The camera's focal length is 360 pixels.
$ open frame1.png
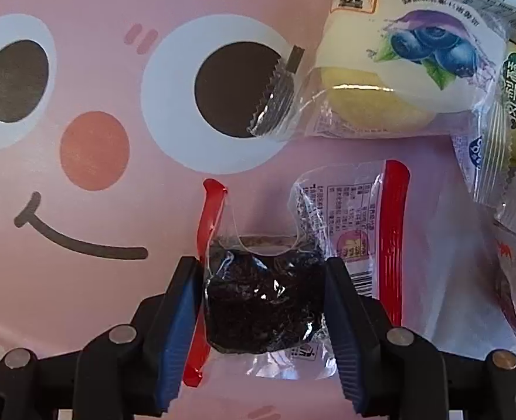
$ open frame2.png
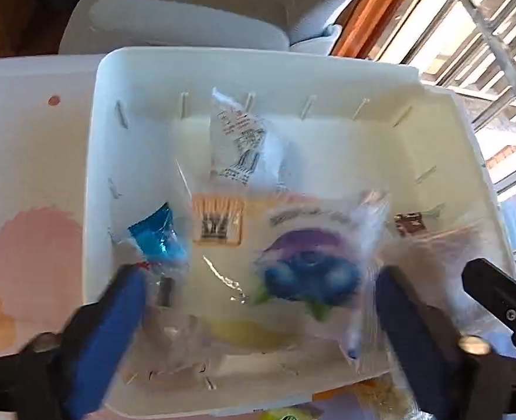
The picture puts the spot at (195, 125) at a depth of 12.7 in.
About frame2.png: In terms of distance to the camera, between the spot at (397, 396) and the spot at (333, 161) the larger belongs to the spot at (333, 161).
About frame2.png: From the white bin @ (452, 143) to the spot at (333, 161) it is 4.7 in.
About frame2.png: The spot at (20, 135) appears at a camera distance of 11.1 in.
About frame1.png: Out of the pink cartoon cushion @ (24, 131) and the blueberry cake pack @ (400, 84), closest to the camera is the blueberry cake pack.
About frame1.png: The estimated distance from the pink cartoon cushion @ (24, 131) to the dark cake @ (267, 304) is 5.2 in.
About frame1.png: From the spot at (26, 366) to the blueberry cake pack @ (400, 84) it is 5.1 in.
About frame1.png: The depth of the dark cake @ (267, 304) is 4.3 in.
